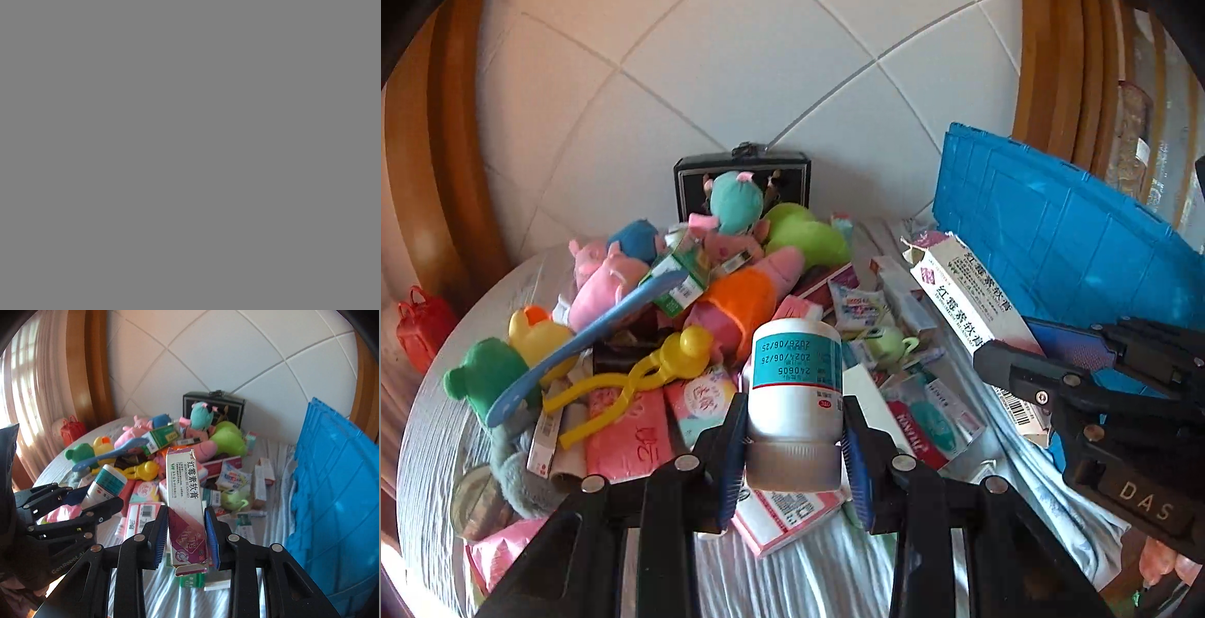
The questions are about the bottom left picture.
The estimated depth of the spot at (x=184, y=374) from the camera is 66.5 centimeters.
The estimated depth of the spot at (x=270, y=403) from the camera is 61.1 centimeters.
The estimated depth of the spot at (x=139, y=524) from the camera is 28.0 centimeters.
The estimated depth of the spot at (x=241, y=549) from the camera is 6.7 centimeters.
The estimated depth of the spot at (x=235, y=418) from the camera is 60.3 centimeters.
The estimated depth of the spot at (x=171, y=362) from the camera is 63.7 centimeters.
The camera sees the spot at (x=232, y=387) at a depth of 63.8 centimeters.
